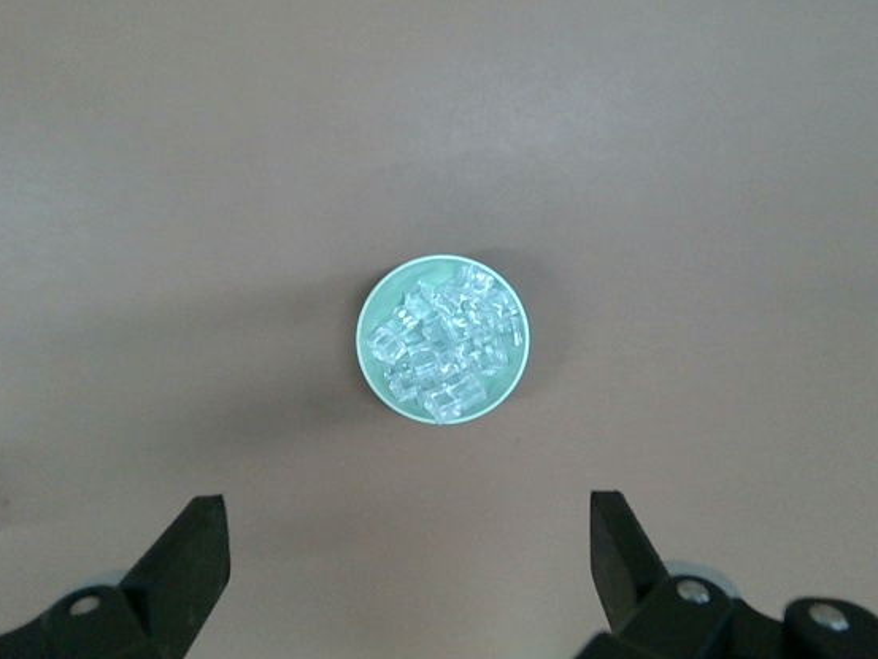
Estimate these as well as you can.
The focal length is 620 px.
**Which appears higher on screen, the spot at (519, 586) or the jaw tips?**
the jaw tips

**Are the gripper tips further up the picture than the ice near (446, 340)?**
no

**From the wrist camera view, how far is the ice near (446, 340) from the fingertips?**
32.0 cm

